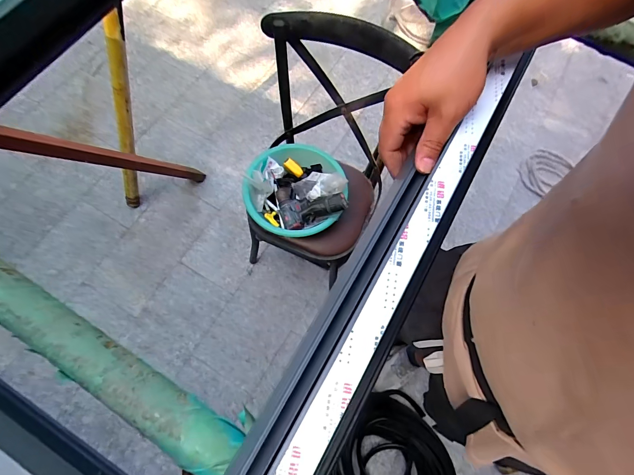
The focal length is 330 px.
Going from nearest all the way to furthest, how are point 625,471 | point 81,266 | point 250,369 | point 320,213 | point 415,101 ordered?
point 625,471 < point 415,101 < point 320,213 < point 250,369 < point 81,266

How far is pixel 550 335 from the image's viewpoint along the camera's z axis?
275 mm

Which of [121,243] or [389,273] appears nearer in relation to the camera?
[389,273]

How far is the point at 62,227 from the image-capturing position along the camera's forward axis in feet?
5.387

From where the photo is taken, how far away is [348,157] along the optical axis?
182.0 cm

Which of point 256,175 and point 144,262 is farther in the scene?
point 144,262

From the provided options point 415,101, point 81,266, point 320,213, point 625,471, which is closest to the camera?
point 625,471

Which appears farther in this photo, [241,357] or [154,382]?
[241,357]

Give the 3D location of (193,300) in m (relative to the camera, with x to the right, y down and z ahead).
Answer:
(-0.542, 0.278, 1.455)

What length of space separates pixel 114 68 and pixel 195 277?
898 mm

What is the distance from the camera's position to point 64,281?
1524 mm

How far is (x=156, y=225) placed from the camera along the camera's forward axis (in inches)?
64.02

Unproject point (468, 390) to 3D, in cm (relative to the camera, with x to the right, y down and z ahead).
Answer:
(18.4, 18.6, 40.3)

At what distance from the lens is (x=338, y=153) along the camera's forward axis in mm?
1793

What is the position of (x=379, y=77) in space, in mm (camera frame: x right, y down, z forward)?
(420, -1077, 2232)

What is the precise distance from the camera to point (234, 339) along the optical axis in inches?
56.06

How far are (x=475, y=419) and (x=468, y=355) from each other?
0.238 feet

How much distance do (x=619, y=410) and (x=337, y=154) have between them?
1686 millimetres

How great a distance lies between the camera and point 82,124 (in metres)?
1.925

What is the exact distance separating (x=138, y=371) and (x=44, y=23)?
1.212 metres

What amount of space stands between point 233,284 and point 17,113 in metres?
1.692

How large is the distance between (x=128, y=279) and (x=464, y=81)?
1.610 m

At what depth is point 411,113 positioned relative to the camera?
0.344m
